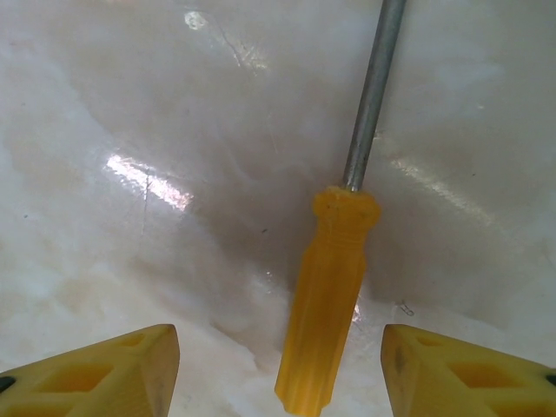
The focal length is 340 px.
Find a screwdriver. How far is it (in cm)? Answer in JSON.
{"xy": [333, 264], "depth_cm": 8.9}
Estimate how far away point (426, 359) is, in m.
0.070
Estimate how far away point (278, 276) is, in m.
0.107
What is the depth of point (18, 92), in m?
0.098
